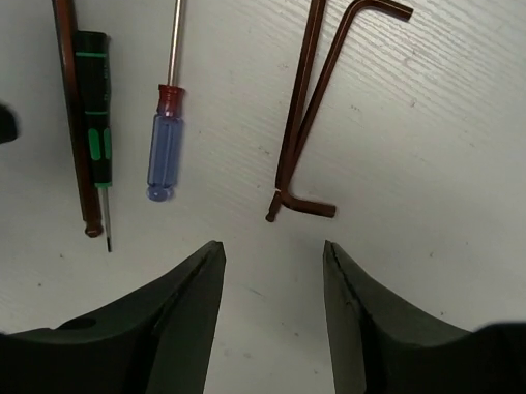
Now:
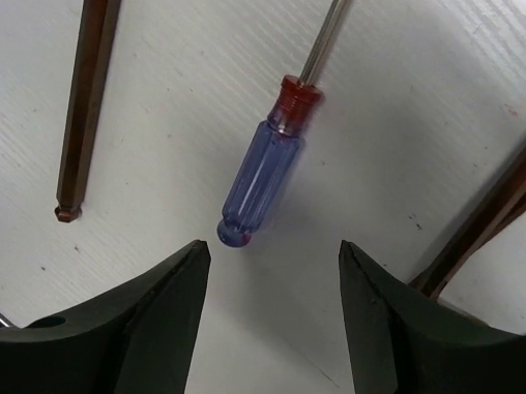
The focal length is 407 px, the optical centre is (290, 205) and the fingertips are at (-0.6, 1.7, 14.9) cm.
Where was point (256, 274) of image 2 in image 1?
[178, 217]
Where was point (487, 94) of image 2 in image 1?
[269, 62]
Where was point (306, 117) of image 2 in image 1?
[179, 104]
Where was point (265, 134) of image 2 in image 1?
[159, 122]
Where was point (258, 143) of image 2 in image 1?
[157, 129]
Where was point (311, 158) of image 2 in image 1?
[191, 131]
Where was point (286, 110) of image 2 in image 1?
[165, 102]
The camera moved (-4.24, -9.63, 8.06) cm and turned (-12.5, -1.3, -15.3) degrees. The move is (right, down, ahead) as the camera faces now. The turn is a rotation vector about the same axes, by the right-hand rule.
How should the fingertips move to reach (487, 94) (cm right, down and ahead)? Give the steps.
Same point in image 1: (269, 62)
Lens distortion: small
Corrected for the turn = (269, 62) rotated by (12.5, 1.3, 15.3) degrees = (332, -46)
Disparity in x = 332 − 487 = -155 px
Pixels from centre = 332 − 290 = 42 px
Depth = (focal length × move right − pixels from centre × move ahead) / disparity = (407 × (-4.24) − 42 × 8.06) / (-155) = (-1725.68 − 338.52) / (-155) = -2064.2 / (-155) = 13.3 cm
Right of the camera = (x − centre x) × depth / focal length = (487 − 290) × 13.3 / 407 = 6.4 cm
Down from the camera = (y − centre y) × depth / focal length = (94 − 205) × 13.3 / 407 = -3.6 cm
From the fingertips = (right, down, depth) − fingertips = (6.4, -3.6, 13.3) − (-0.6, 1.7, 14.9) = (7.0, -5.3, -1.6) cm
Would the fingertips close on that exact spot? no
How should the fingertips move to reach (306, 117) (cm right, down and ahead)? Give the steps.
Same point in image 1: (179, 104)
Lens distortion: small
Corrected for the turn = (179, 104) rotated by (12.5, 1.3, 15.3) degrees = (225, -23)
Disparity in y = -23 − 117 = -140 px
Pixels from centre = -23 − 205 = -228 px
Depth = (focal length × move down − pixels from centre × move ahead) / disparity = (407 × (-9.63) − (-228) × 8.06) / (-140) = (-3919.41 − (-1837.68)) / (-140) = -2081.73 / (-140) = 14.9 cm
Right of the camera = (x − centre x) × depth / focal length = (306 − 290) × 14.9 / 407 = 0.6 cm
Down from the camera = (y − centre y) × depth / focal length = (117 − 205) × 14.9 / 407 = -3.2 cm
From the fingertips = (right, down, depth) − fingertips = (0.6, -3.2, 14.9) − (-0.6, 1.7, 14.9) = (1.2, -4.9, 0.0) cm
Would the fingertips close on that exact spot? no
